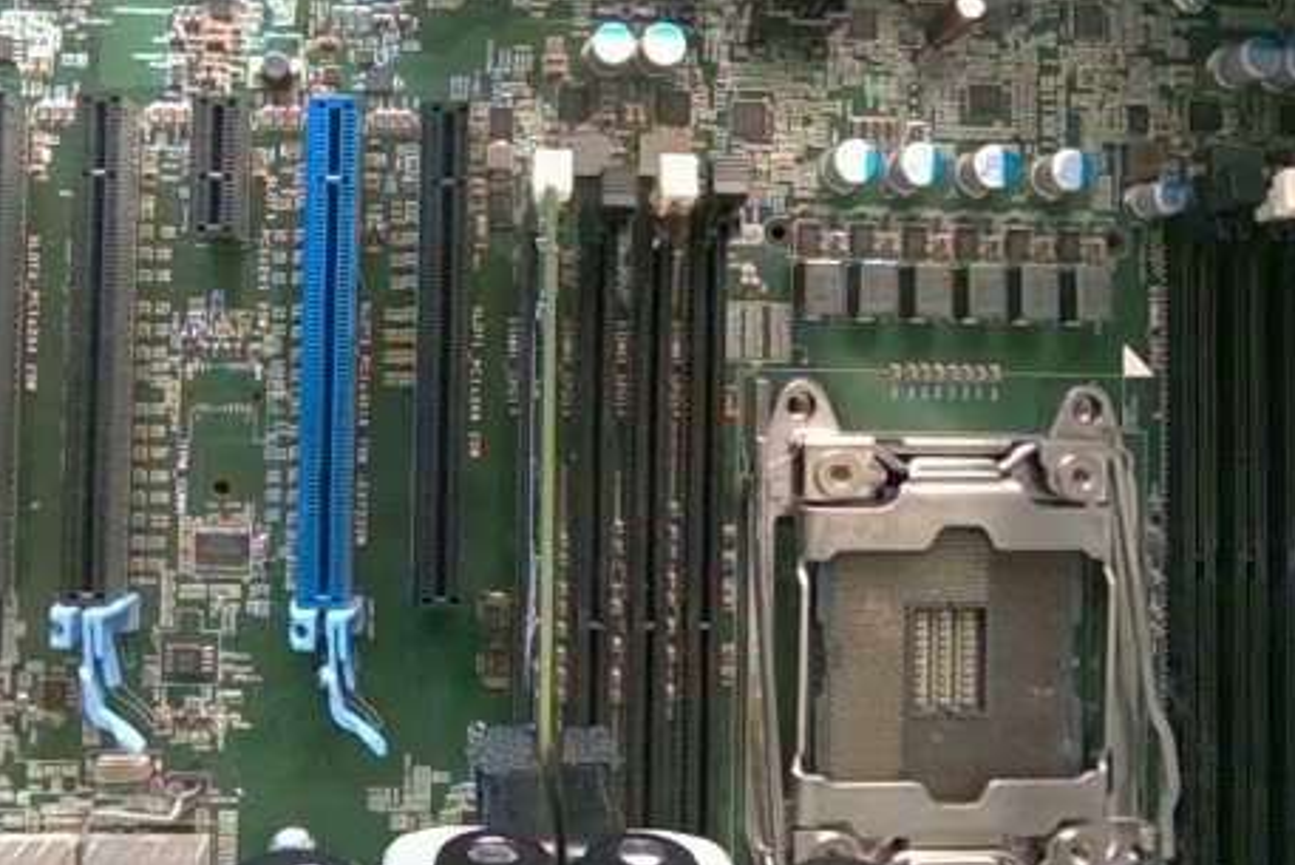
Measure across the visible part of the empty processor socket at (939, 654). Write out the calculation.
Physical size ≈ 6.9 cm
Edges: (761, 673), (1122, 636)
Size in pixels = sqrt((1122 - 761)^2 + (673 - 636)^2) = 363 px
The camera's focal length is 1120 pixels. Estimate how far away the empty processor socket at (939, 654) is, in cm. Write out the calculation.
Distance from the camera = focal length * physical size / size in pixels = 1120 * 6.9 / 363 = 21.3 cm
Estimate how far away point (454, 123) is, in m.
0.20
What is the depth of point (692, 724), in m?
0.21
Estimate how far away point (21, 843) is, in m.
0.20
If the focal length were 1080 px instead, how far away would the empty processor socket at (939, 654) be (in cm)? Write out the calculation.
Distance from the camera = focal length * physical size / size in pixels = 1080 * 6.9 / 363 = 20.5 cm
